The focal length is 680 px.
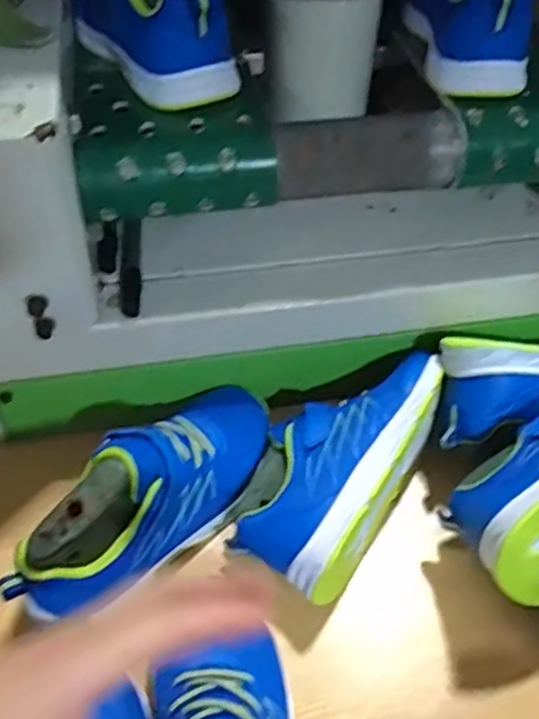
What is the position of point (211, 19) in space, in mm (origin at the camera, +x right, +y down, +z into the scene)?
(-40, -232, 451)

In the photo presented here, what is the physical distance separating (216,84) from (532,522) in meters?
0.37

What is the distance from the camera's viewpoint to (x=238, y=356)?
22.57 inches

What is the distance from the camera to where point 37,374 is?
21.02 inches

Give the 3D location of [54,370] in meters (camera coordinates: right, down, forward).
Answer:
(-0.169, 0.008, 0.534)

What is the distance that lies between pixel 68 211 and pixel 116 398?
0.20 m

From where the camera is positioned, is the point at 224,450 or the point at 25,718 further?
the point at 224,450

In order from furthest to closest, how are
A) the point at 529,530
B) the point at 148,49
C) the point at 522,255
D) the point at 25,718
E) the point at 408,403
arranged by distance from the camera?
the point at 522,255 → the point at 408,403 → the point at 148,49 → the point at 529,530 → the point at 25,718

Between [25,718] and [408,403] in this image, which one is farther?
[408,403]

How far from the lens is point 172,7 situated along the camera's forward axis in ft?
1.46

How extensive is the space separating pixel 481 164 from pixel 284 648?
1.262 feet

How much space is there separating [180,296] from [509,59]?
30.9cm

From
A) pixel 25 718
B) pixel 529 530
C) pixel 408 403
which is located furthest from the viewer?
pixel 408 403

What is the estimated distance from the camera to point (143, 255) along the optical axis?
0.55 metres

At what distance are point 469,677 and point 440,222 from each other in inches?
14.43

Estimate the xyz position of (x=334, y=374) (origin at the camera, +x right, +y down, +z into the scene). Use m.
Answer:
(0.059, 0.013, 0.614)

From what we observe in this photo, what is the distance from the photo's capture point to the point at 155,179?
1.535 feet

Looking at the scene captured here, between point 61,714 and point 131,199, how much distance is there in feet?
1.07

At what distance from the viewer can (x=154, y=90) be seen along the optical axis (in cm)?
47.5

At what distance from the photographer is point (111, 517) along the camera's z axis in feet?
1.52

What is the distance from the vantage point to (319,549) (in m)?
0.48

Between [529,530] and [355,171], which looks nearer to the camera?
[529,530]

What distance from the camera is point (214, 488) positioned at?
53.5 centimetres
